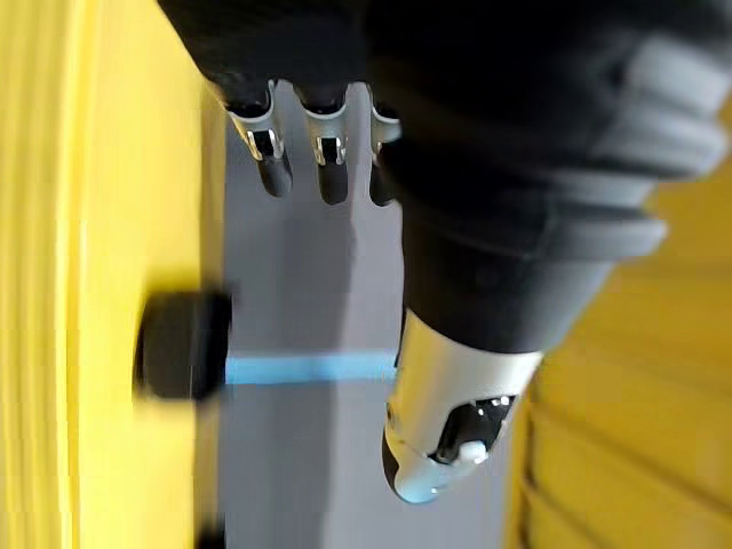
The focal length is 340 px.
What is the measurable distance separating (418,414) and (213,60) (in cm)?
9.6

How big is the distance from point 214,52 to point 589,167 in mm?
85

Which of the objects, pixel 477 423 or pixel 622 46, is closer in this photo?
pixel 622 46

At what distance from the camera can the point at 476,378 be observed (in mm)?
70

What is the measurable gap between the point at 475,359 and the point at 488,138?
40 mm

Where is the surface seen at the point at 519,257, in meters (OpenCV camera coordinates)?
(0.023, -0.004, 0.055)

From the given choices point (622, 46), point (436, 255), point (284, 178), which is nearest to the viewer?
point (622, 46)

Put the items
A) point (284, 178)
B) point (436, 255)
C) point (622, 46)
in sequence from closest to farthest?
point (622, 46)
point (436, 255)
point (284, 178)

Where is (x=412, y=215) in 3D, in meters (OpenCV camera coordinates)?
(0.006, -0.012, 0.060)

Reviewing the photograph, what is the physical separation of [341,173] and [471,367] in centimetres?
13.5

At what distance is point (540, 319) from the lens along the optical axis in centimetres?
6.2

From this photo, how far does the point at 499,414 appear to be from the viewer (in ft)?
0.241

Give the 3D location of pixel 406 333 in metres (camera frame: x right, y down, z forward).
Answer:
(0.007, 0.011, 0.075)

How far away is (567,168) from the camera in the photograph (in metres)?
0.048

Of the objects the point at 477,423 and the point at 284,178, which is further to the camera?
the point at 284,178

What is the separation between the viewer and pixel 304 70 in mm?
83

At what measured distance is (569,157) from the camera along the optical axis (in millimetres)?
47

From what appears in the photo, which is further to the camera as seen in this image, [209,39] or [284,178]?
[284,178]

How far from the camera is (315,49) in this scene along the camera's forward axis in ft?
0.249

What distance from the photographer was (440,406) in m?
0.074

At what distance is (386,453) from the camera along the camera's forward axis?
0.089 meters
